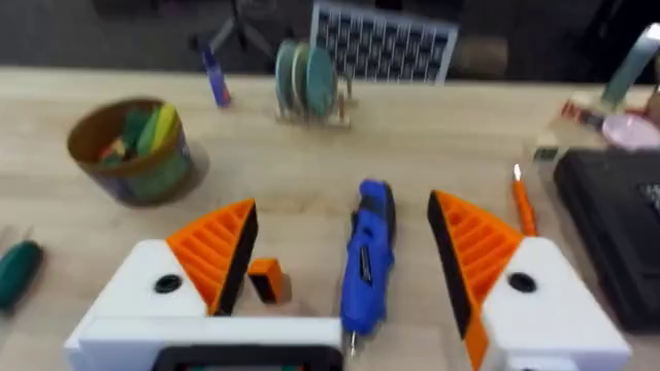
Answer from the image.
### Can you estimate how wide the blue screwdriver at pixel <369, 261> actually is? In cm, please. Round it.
5 centimeters

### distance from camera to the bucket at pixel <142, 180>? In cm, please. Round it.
48 centimeters

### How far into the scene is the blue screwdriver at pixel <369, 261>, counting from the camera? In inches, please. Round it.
17 inches

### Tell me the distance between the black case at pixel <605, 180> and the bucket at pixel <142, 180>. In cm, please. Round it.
58 centimeters

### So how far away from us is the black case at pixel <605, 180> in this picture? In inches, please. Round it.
18 inches

